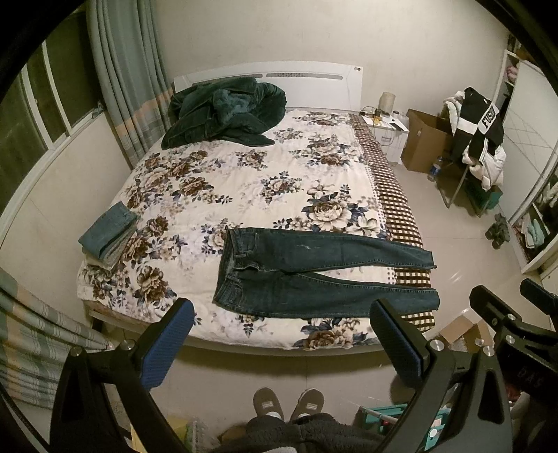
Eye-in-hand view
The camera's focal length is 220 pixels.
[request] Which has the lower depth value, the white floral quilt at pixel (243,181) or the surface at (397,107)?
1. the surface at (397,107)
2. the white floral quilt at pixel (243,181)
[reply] 2
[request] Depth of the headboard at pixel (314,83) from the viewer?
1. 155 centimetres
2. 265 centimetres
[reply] 1
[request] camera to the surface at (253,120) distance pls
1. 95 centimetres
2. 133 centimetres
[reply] 2
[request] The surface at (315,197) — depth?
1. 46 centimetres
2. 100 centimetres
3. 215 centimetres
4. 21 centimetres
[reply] 2
